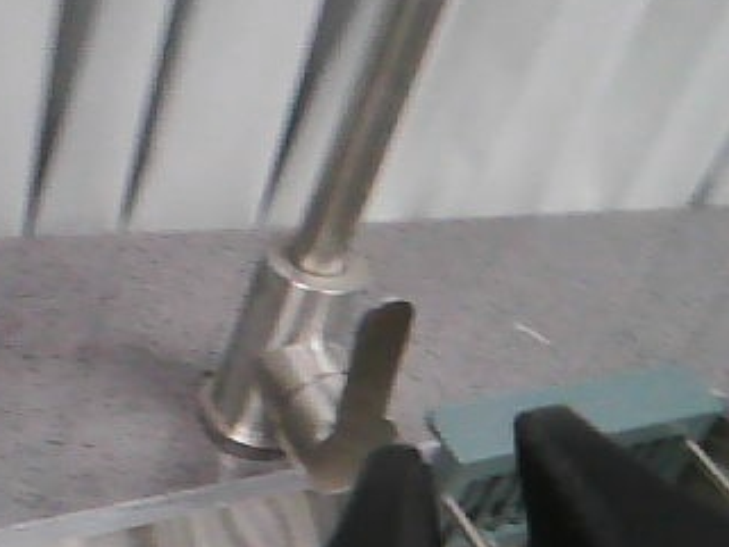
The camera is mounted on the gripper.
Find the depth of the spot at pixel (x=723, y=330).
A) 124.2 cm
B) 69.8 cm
B) 69.8 cm
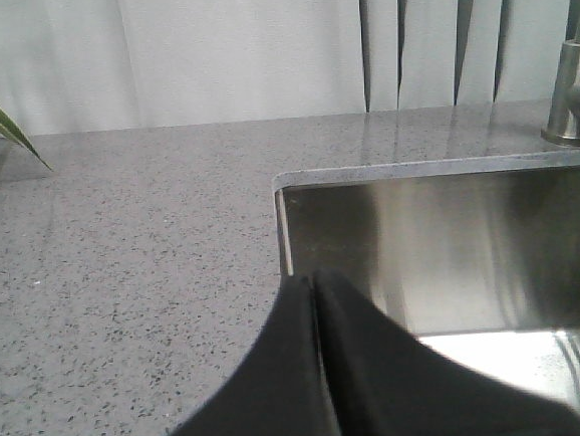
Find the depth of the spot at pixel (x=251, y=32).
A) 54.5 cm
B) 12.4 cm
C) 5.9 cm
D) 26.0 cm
A) 54.5 cm
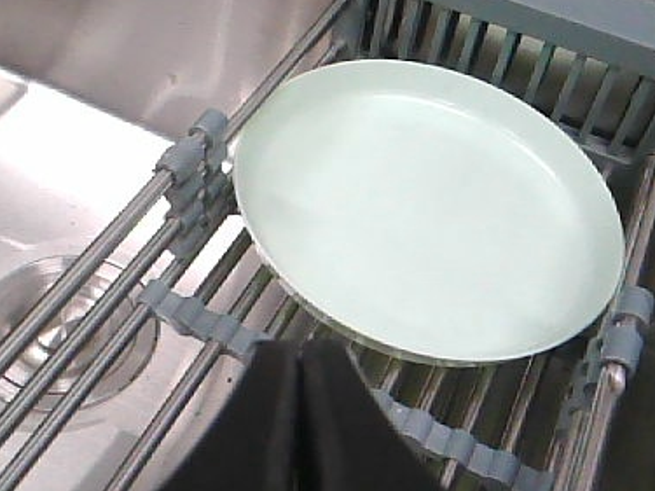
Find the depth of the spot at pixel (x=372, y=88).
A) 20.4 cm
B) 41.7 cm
B) 41.7 cm
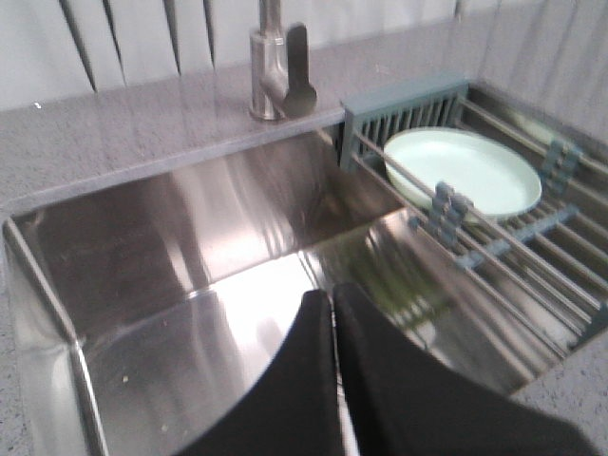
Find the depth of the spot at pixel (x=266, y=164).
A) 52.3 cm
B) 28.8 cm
A) 52.3 cm
